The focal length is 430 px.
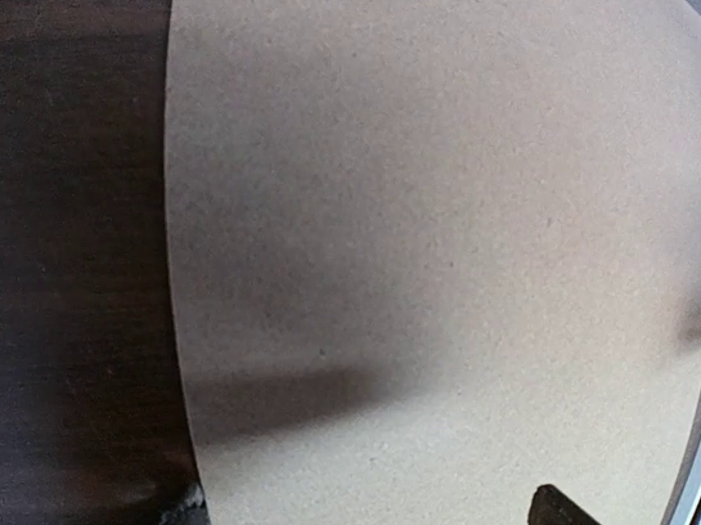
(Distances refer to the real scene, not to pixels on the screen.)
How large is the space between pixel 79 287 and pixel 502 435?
132mm

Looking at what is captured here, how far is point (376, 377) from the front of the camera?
0.357 ft

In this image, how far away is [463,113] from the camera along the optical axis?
0.366 feet

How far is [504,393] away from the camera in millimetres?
130

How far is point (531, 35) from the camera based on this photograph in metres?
0.120

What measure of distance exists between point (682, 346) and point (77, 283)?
0.277 m

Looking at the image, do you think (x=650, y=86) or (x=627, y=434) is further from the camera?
(x=627, y=434)

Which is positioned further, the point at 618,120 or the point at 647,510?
the point at 647,510

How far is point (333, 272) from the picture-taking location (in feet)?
0.331

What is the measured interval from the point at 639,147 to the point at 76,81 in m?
0.197

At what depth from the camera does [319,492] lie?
0.105m

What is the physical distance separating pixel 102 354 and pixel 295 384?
45 mm

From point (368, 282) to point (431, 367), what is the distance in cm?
3.2

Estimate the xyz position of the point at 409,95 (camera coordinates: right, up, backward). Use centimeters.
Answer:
(1.5, 4.3, -10.4)

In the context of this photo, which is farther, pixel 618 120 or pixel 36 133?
pixel 618 120

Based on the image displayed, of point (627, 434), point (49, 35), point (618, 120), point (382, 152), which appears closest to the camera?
point (49, 35)

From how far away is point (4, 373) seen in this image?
0.232 ft

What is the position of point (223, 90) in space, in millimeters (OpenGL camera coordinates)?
(-27, 37, -86)

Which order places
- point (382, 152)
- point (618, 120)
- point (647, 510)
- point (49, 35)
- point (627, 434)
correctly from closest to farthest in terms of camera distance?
1. point (49, 35)
2. point (382, 152)
3. point (618, 120)
4. point (627, 434)
5. point (647, 510)

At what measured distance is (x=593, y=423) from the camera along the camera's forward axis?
159 mm

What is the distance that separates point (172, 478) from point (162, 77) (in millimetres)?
90

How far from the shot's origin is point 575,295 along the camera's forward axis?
0.460 ft

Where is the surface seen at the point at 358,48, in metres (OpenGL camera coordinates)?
(0.002, 0.052, -0.097)
